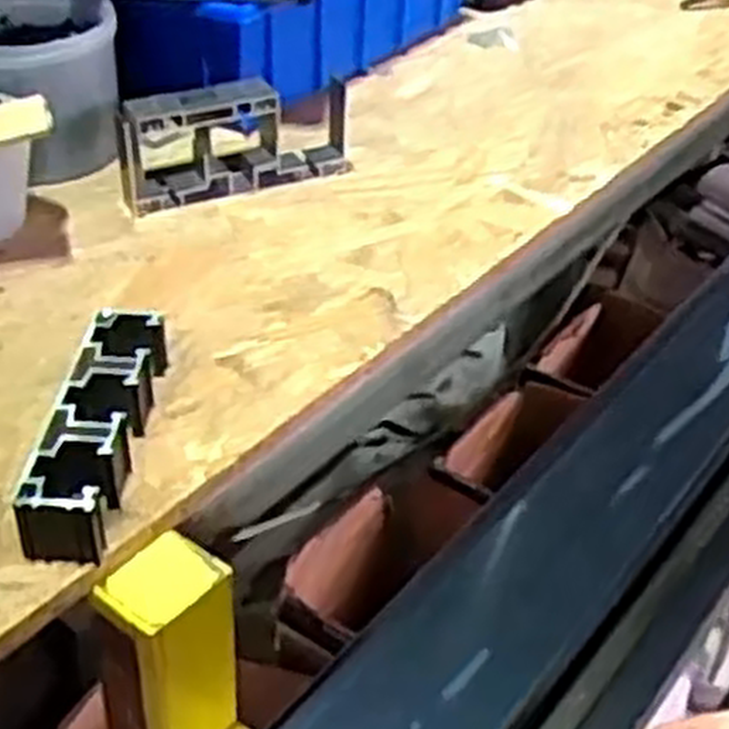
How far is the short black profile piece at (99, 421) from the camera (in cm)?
47.6
